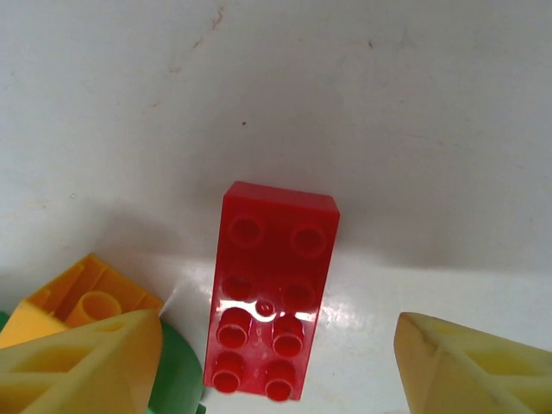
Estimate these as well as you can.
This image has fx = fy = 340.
Along the tool axis, the red two-by-four brick seen at (272, 289) sits beyond the tool tip by 0.6 cm.
In the left-right direction, the orange brick seen at (82, 302) is displaced from the claw by 5.7 cm left.
The side offset from the fingertips to the red two-by-four brick seen at (272, 289) works out to 0.2 cm left.
